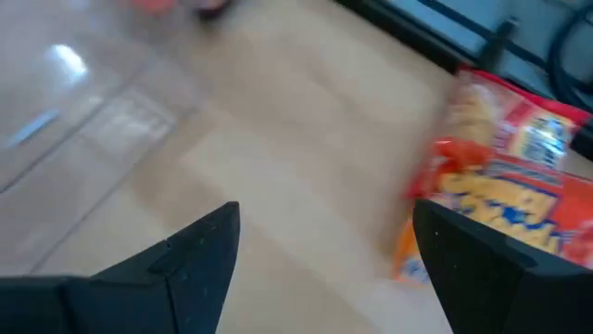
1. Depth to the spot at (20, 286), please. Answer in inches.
1.4 inches
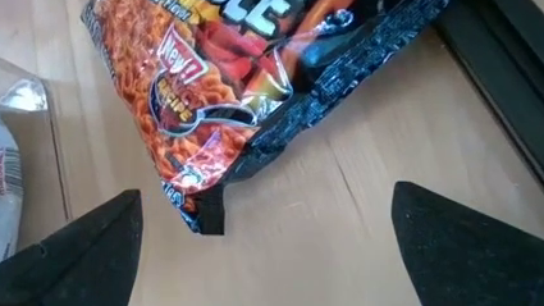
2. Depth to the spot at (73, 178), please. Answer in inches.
7.8 inches
